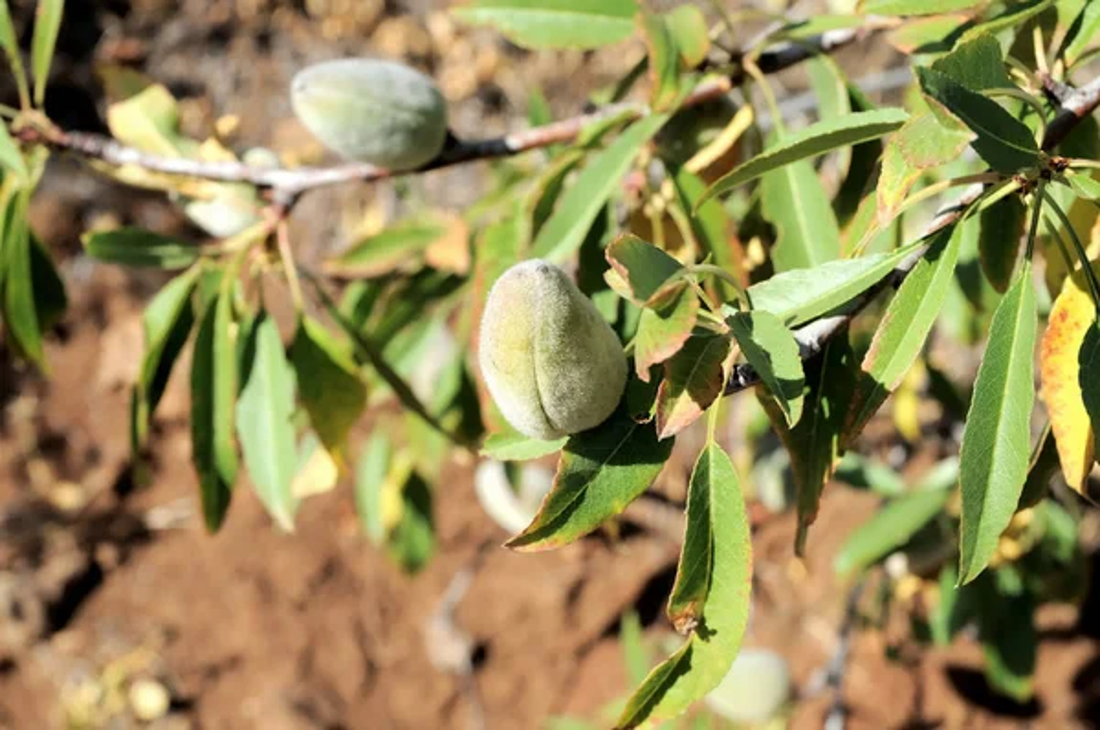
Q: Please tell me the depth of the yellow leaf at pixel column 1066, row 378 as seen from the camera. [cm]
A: 30.1
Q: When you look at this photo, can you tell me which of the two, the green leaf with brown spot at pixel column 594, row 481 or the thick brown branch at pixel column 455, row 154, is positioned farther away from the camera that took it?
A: thick brown branch
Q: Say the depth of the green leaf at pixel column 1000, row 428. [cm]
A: 28.9
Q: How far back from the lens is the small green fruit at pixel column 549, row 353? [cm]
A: 28.7
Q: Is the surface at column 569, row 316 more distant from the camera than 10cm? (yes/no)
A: yes
